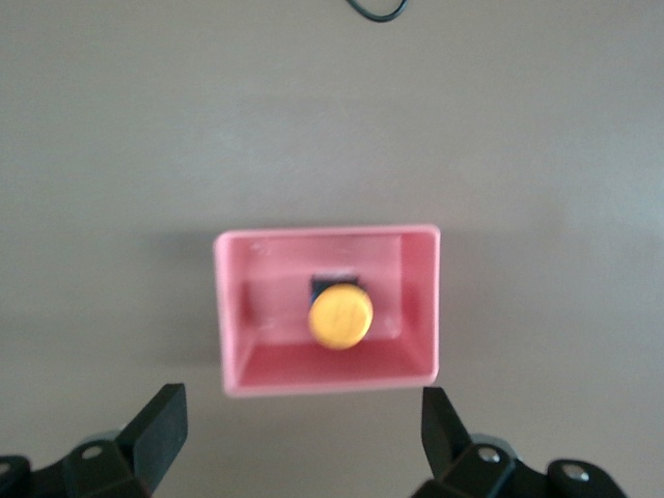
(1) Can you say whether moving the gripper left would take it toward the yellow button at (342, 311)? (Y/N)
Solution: N.
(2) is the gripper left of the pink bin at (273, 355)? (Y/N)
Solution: N.
